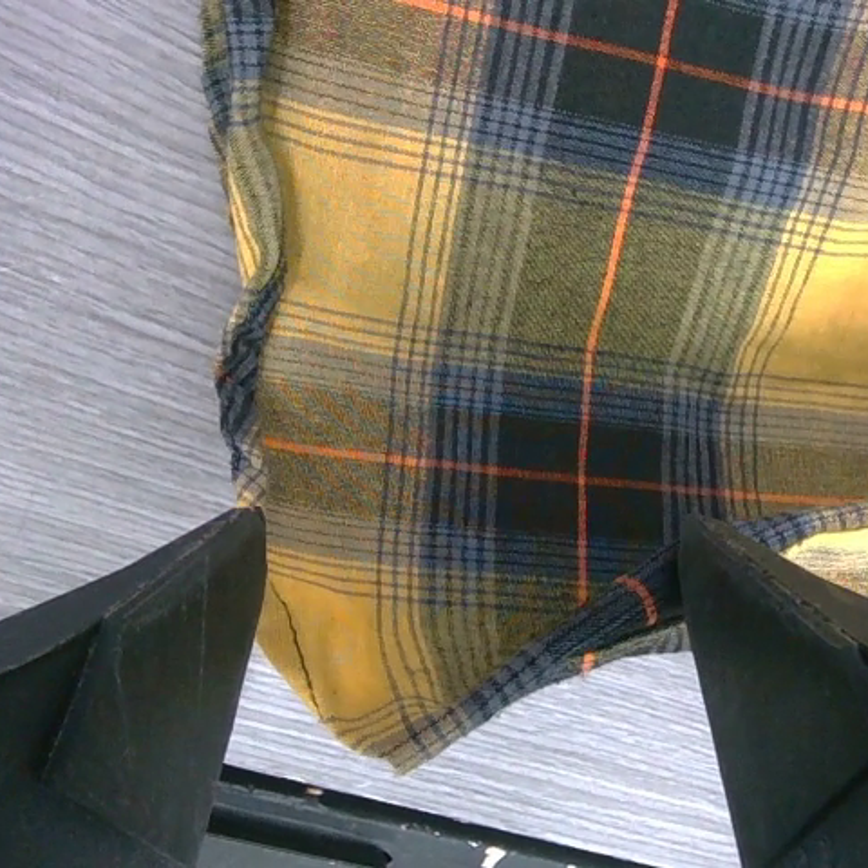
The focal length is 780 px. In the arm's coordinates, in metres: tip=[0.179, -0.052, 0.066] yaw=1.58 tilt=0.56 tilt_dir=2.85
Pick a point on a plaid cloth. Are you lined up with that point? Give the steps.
Plaid cloth: pixel (778, 266)
Going straight down, the gripper lands at: (435, 441)
Gap right in the image ≈ 0.087 m
Gap up in the image ≈ 0.042 m
Image right, in the arm's axes = (cos(yaw), sin(yaw)) = (cos(1.58), sin(1.58)) = (-0.009, 1.000)
Image up, in the arm's axes = (-sin(yaw), cos(yaw)) = (-1.000, -0.009)
Move = gap right × image right + gap up × image up = 0.087 × (-0.009, 1.000) + 0.042 × (-1.000, -0.009) = (-0.043, 0.087) m
New position = tip + move = (0.179, -0.052) + (-0.043, 0.087) = (0.136, 0.035) m
Length of the move = √((-0.043)² + 0.087²) = 0.097 m
Lined up (within 0.02 m)? 0.097 ≥ 0.02, so no
